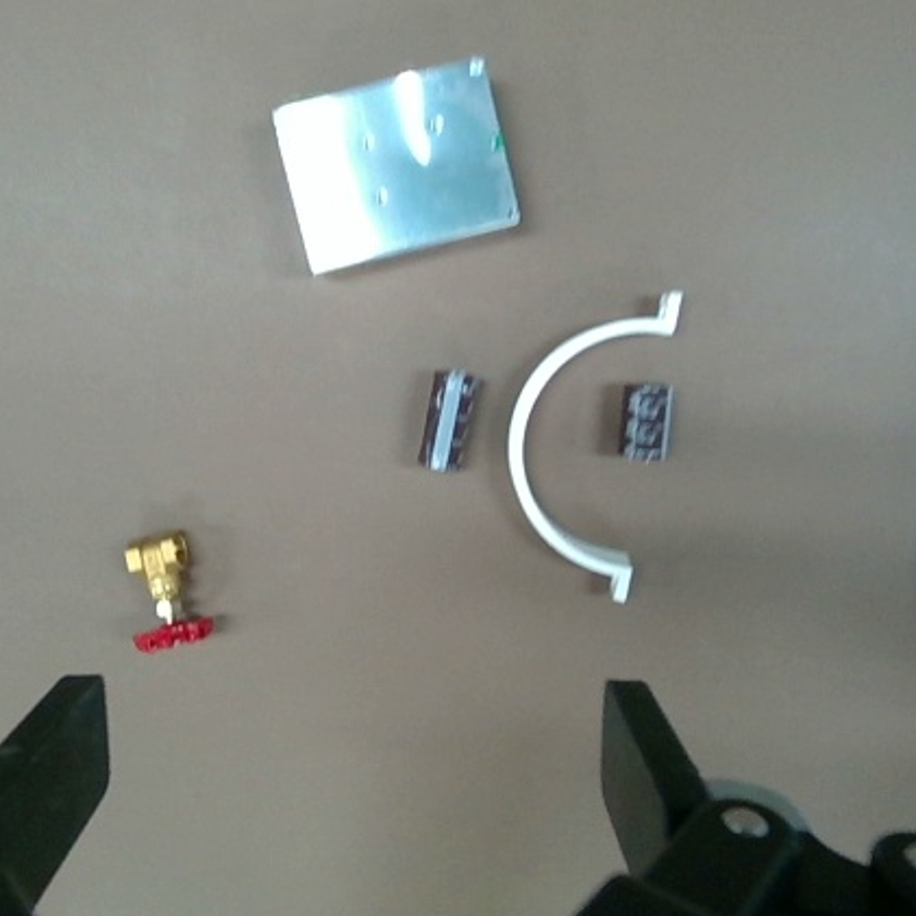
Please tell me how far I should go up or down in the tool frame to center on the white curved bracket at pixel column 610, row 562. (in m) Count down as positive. 0.070
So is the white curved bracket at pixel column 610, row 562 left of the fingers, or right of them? right
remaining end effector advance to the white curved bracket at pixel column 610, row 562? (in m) 0.373
